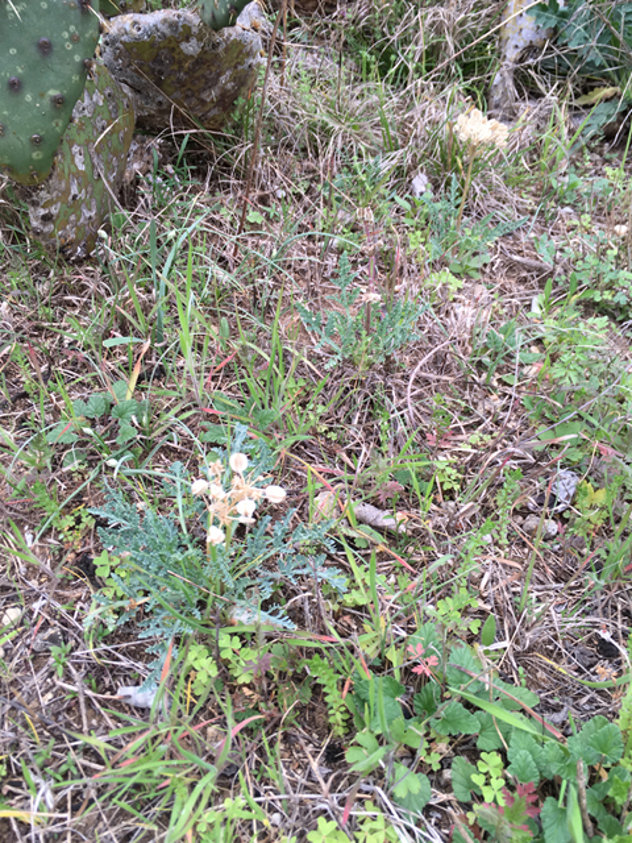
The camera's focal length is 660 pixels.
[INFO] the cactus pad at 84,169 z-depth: 908 millimeters
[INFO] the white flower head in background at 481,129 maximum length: 76 millimeters
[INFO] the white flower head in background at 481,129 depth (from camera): 991 millimeters
